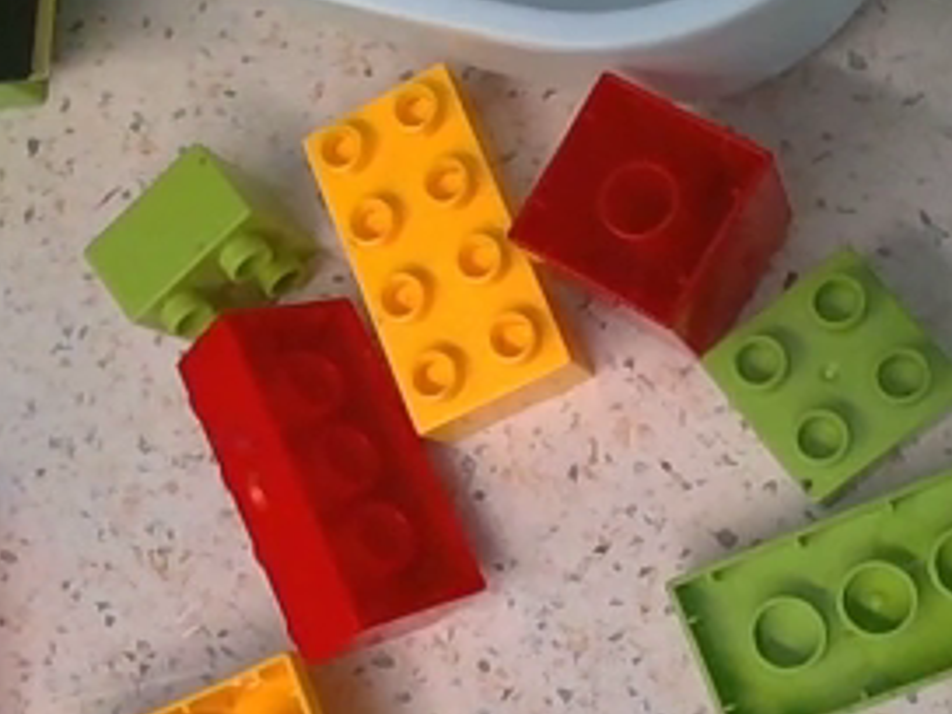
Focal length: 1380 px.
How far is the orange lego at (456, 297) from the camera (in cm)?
26.5
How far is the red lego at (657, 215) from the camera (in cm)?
22.2
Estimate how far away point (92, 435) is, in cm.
29.6
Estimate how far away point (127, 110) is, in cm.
30.2
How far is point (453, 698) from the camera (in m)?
0.26
